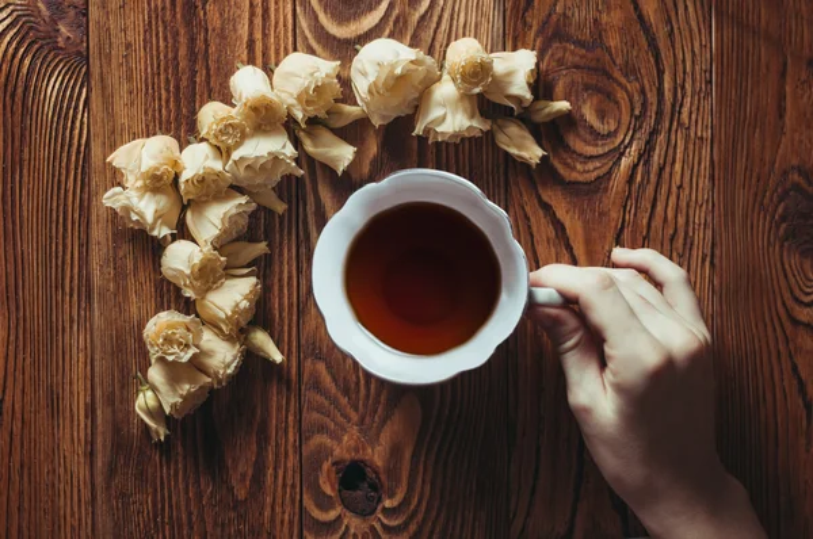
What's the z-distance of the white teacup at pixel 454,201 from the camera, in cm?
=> ~58.3 centimetres
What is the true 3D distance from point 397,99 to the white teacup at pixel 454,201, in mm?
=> ~57 millimetres
